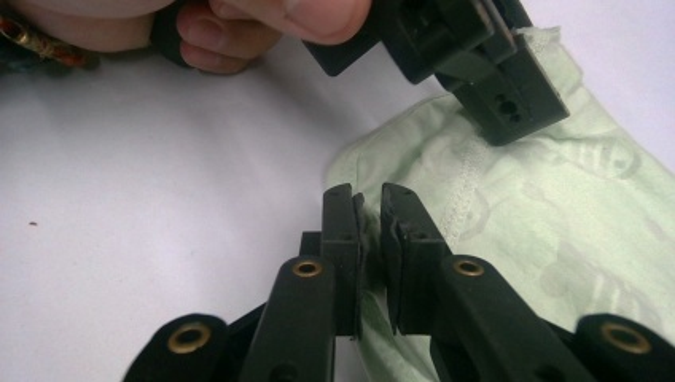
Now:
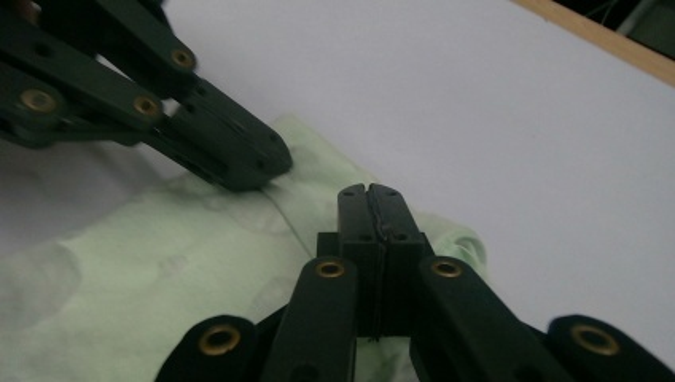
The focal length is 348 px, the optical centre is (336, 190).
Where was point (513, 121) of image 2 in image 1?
out of view
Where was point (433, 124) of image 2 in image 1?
out of view
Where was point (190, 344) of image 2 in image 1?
on the gripper
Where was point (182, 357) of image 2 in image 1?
on the gripper
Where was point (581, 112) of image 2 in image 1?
out of view
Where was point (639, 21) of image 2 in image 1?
out of view
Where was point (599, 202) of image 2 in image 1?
out of view
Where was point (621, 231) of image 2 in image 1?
out of view
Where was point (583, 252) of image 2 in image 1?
out of view
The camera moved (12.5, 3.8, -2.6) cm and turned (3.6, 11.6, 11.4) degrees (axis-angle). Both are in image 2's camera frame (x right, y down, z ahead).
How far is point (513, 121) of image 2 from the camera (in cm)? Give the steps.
In image 1: out of view, so can't triangulate
Depth ≈ 19.1 cm
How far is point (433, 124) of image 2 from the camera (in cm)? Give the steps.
In image 1: out of view, so can't triangulate
Depth ≈ 18.1 cm
